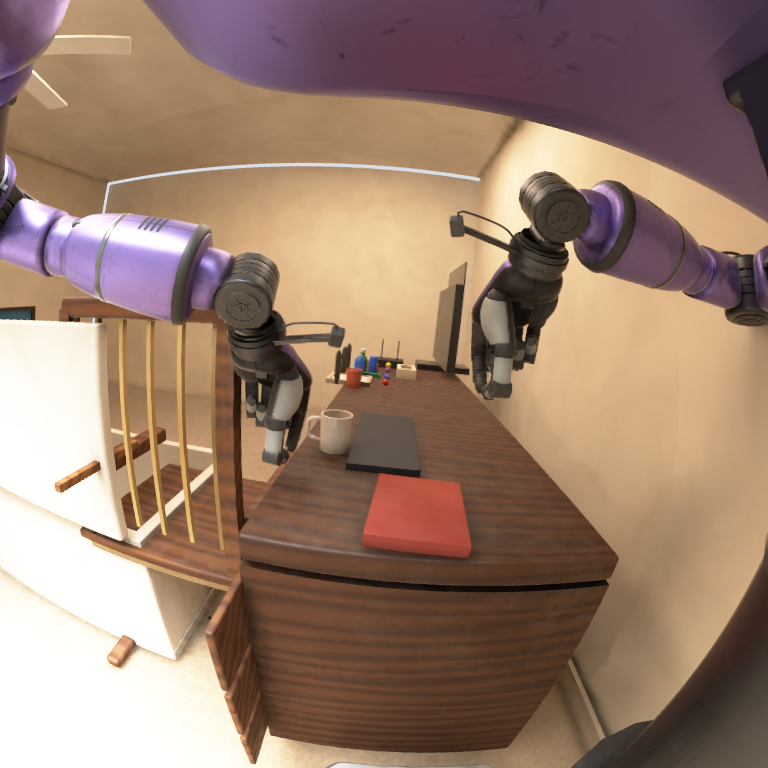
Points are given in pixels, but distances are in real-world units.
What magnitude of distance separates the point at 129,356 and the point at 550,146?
16.125ft

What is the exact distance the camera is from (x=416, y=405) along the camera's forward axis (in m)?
1.423

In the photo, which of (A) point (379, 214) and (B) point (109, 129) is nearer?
(B) point (109, 129)

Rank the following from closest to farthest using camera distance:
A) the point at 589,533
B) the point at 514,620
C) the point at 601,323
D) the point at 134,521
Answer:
the point at 514,620 < the point at 589,533 < the point at 134,521 < the point at 601,323

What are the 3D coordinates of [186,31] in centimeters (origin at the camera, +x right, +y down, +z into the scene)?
(-5.6, -10.0, 6.2)

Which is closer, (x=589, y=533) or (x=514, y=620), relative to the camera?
(x=514, y=620)

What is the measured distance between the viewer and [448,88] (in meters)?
0.082

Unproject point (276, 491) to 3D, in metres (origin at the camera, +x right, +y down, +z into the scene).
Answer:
(-0.197, 0.197, 0.650)

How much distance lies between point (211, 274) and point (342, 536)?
0.417m

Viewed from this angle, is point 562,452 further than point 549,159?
No

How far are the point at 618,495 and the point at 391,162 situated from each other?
3.593 m

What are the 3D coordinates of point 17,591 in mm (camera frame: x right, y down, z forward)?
(-1483, 839, 824)

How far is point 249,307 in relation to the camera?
461 mm

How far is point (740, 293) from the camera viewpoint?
43.1 centimetres

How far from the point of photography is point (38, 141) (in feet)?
6.389

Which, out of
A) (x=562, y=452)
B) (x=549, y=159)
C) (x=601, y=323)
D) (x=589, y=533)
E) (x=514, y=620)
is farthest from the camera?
(x=549, y=159)

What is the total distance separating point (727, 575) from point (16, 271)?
519.2cm

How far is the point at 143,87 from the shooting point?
1688 mm

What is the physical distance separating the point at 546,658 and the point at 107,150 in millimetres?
4774

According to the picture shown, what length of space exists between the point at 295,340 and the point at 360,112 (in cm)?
274.3

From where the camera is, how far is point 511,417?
6.926 feet

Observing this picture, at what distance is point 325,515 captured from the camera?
1.946 ft

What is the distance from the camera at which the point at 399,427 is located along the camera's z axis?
1.065 m
